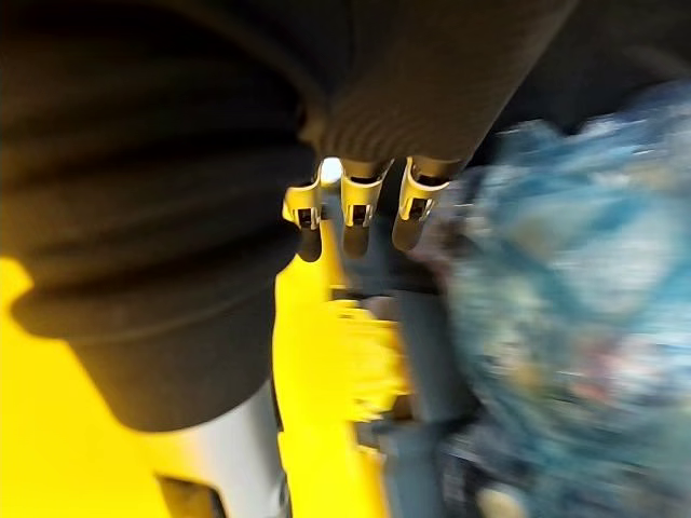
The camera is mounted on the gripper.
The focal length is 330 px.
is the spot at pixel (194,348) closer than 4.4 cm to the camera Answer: no
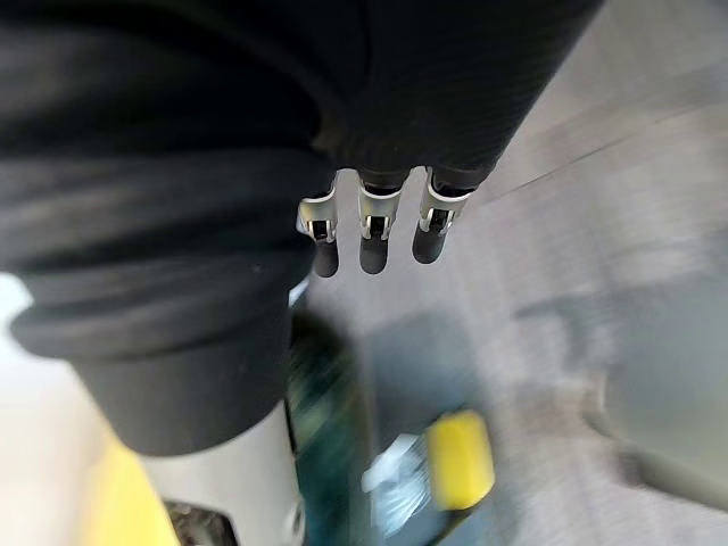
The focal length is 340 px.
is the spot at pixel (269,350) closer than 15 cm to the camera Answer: yes
